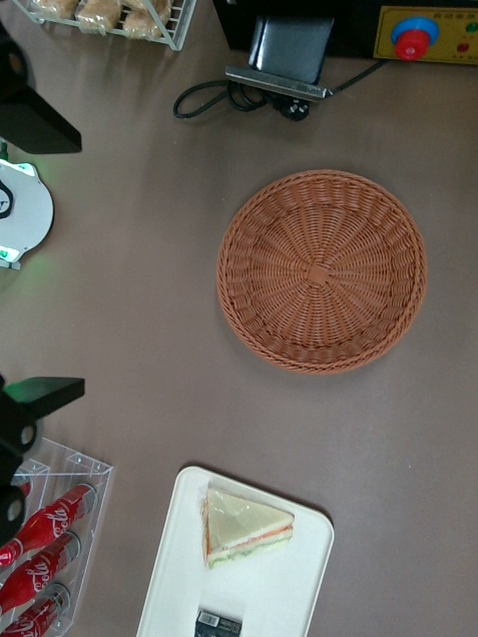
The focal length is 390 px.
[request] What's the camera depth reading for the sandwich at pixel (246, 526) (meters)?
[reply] 0.623 m
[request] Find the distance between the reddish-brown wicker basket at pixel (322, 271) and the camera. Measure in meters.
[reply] 0.590 m
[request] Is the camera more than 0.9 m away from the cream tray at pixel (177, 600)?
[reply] no
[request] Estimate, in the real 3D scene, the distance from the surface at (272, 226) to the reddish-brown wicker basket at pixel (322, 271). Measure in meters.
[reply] 0.106 m
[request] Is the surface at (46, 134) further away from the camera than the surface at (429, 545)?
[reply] no
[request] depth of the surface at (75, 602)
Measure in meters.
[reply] 0.692 m
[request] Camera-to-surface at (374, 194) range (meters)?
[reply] 0.545 m
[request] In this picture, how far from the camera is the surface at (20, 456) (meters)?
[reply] 0.100 m
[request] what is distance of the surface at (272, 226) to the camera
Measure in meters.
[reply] 0.610 m
